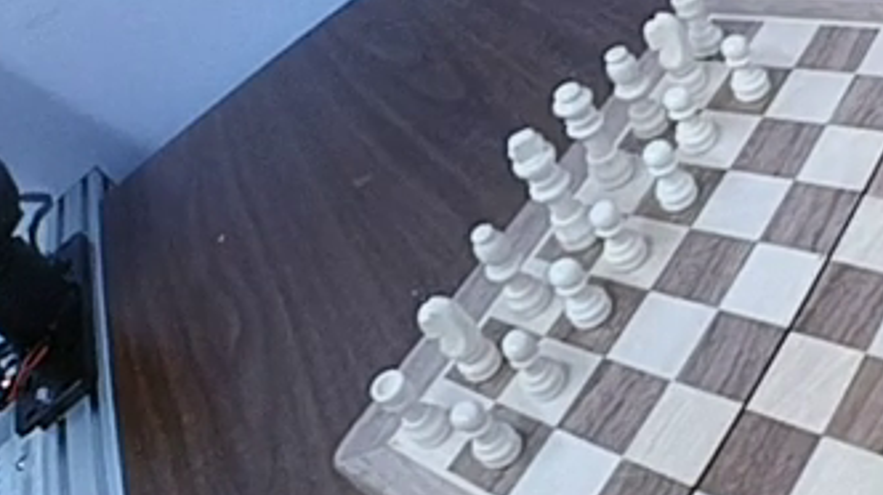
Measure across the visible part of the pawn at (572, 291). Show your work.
Real size ≈ 2.7 cm
Edge pixels: (552, 271), (603, 322)
Size in the image = √((603 − 552)² + (322 − 271)²) = 72 px
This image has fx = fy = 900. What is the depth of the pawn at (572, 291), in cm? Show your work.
Distance from the camera = focal length × real size / size in the image = 900 × 2.7 / 72 = 33.8 cm
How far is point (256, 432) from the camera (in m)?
0.408
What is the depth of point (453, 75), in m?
0.553
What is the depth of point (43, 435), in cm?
49.3
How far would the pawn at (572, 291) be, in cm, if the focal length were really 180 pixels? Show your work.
Distance from the camera = focal length × real size / size in the image = 180 × 2.7 / 72 = 6.8 cm
